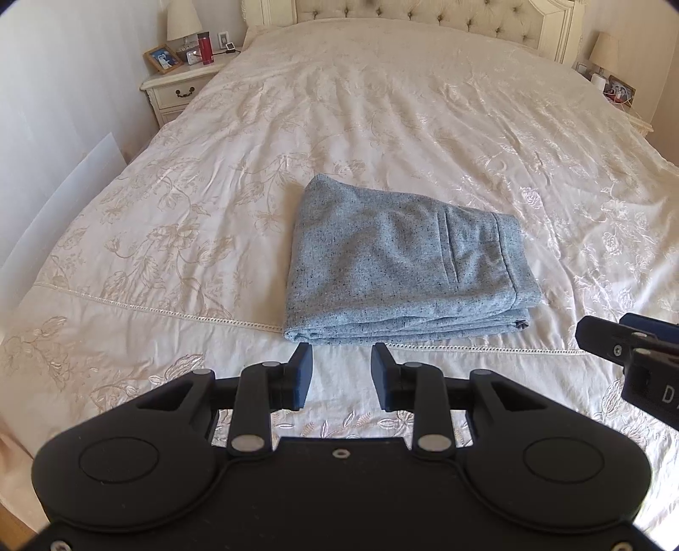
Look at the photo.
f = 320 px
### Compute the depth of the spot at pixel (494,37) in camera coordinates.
approx. 115.2 centimeters

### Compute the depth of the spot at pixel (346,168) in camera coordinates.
approx. 50.1 centimeters

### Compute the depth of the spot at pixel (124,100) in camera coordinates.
approx. 114.6 centimeters

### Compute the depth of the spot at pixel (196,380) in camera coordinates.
approx. 8.7 centimeters

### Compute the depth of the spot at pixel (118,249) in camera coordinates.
approx. 40.3 centimeters

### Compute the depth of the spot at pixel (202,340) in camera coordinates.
approx. 32.6 centimeters

